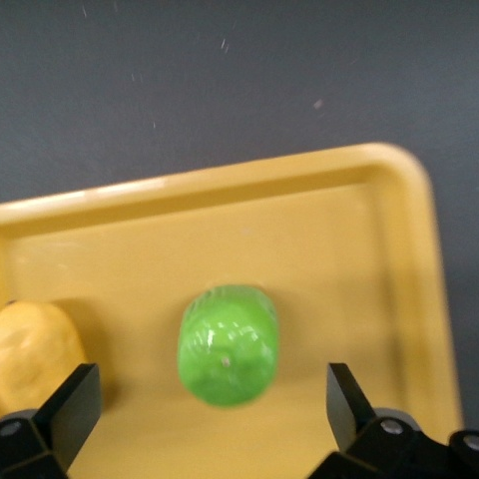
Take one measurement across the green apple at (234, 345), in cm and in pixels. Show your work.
True size ≈ 5.8 cm
Endpoints: (178, 345), (278, 345)
Apparent size = 278 - 178 = 100 px
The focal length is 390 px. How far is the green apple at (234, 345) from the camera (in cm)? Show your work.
Depth = focal length × true size / apparent size = 390 × 5.8 / 100 = 22.6 cm
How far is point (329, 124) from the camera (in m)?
0.290
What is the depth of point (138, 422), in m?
0.302
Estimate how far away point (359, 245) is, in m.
0.291
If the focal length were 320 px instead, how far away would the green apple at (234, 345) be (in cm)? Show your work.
Depth = focal length × true size / apparent size = 320 × 5.8 / 100 = 18.6 cm
